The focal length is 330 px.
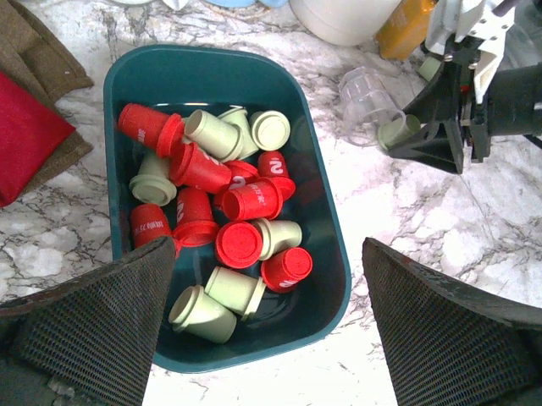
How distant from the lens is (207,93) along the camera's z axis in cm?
31.6

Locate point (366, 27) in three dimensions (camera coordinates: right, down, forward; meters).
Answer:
(0.118, -0.219, 0.407)

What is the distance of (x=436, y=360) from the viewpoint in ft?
0.261

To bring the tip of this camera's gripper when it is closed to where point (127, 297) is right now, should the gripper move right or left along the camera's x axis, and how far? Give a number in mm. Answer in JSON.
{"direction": "left", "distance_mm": 39}

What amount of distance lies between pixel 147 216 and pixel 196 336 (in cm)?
9.6

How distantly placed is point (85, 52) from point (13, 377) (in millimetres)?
326

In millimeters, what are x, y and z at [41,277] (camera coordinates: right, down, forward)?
(-167, 53, 238)

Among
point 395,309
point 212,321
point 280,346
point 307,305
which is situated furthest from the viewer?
point 307,305

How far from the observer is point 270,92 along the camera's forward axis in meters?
0.316

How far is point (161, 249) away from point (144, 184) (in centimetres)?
13.6

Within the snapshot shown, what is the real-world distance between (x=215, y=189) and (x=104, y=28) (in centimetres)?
20.8

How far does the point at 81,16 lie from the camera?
318 mm

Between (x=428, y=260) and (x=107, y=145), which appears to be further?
(x=428, y=260)

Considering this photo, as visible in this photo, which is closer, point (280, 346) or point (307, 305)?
point (280, 346)

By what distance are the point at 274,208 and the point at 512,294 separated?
325mm

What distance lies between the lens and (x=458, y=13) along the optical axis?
0.257m

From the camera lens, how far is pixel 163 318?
0.254m

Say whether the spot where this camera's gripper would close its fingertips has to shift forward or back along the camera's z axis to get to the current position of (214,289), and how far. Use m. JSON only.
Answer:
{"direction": "forward", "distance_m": 0.095}

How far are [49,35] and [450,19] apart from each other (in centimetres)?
34.7

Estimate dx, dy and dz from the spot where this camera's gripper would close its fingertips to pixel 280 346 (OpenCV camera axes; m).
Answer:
(0.013, 0.074, 0.065)

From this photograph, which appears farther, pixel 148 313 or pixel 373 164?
pixel 373 164

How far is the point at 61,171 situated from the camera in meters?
0.264

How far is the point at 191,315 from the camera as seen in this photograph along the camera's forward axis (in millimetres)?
227

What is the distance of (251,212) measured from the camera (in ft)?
0.846

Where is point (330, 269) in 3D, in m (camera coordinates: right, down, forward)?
(0.047, 0.051, 0.261)

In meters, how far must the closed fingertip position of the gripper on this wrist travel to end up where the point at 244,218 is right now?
0.109

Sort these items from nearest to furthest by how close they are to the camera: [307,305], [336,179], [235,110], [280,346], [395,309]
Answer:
[395,309] → [280,346] → [307,305] → [235,110] → [336,179]
